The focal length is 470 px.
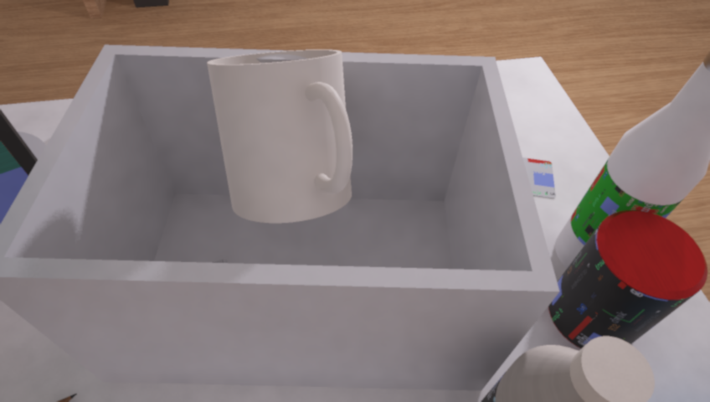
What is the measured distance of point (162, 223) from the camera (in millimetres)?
457

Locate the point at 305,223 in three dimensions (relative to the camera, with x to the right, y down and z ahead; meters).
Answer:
(-0.049, 0.022, 0.469)

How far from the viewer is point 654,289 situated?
0.314 metres

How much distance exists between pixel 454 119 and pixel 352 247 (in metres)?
0.152

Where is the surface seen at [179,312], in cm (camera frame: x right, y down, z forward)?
(-10.0, 6.4, 27.1)

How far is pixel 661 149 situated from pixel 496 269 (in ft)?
0.471

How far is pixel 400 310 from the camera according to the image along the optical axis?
0.264 metres

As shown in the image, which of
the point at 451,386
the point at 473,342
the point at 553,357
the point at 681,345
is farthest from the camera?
the point at 681,345

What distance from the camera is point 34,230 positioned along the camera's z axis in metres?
0.271

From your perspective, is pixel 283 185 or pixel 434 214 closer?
pixel 283 185

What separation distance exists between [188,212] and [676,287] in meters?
0.414

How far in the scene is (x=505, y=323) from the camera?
0.904ft

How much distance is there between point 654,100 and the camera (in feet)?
6.171

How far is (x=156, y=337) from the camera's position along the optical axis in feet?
0.984

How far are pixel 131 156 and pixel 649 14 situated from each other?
2.611 metres

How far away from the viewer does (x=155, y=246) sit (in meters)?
0.441

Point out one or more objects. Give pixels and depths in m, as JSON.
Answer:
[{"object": "mug", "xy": [284, 134], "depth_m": 0.297}, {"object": "can", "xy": [627, 279], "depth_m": 0.320}]

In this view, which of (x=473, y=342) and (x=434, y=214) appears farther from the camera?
(x=434, y=214)
